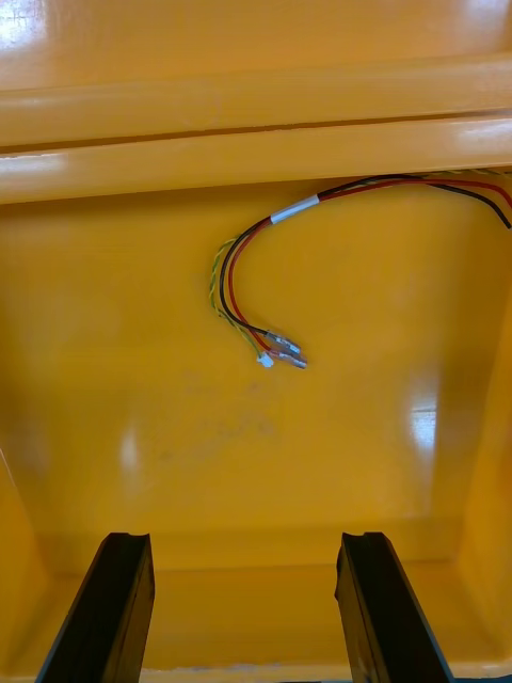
The point at (93, 308) and the point at (47, 636): which of them is farther from the lens? Tell me briefly. Answer: It would be the point at (47, 636).
The point at (234, 36) and the point at (84, 205): which of them is farther from the lens? Tell me briefly. Answer: It would be the point at (84, 205).
The point at (302, 666) and the point at (325, 570): which of them is farther from the lens? Tell me briefly. Answer: It would be the point at (325, 570).
